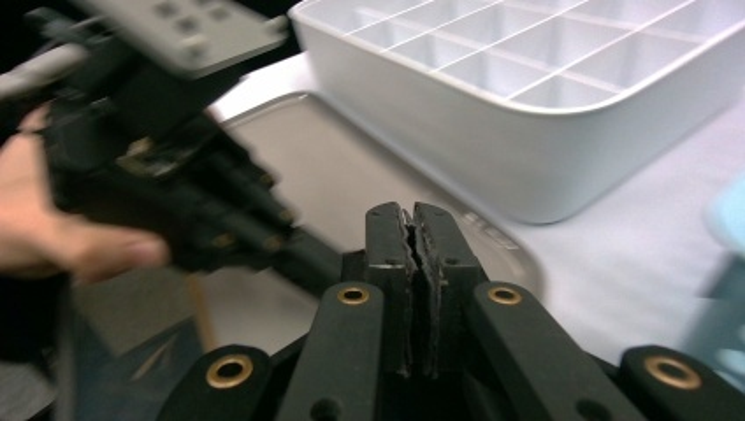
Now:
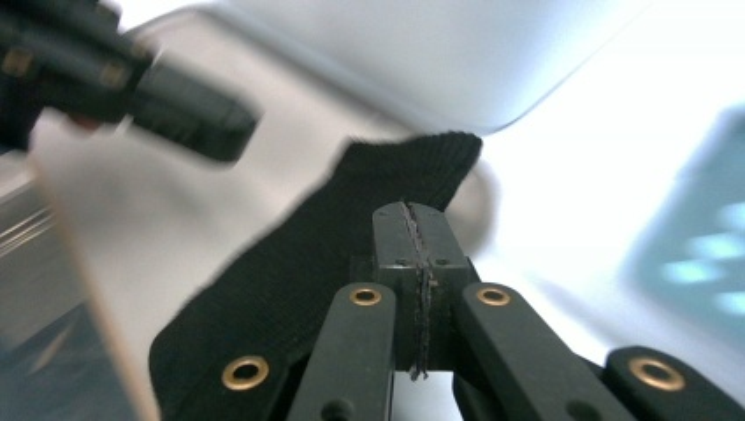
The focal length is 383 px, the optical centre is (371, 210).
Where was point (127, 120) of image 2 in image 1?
moved
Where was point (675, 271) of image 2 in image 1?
hidden
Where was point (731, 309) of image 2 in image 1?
out of view
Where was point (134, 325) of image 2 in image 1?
hidden
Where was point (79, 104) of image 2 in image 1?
moved
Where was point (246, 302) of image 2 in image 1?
hidden
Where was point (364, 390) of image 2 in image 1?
on the gripper
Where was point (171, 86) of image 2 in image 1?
moved
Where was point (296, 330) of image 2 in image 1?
hidden
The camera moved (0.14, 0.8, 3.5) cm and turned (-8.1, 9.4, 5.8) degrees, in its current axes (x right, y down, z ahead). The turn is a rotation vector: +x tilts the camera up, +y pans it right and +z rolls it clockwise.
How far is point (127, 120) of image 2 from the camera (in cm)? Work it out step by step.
In image 1: it moved, so can't triangulate
Estimated depth ~ 13.0 cm
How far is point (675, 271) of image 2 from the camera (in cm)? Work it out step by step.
In image 1: hidden, so can't triangulate
Estimated depth ~ 11.9 cm
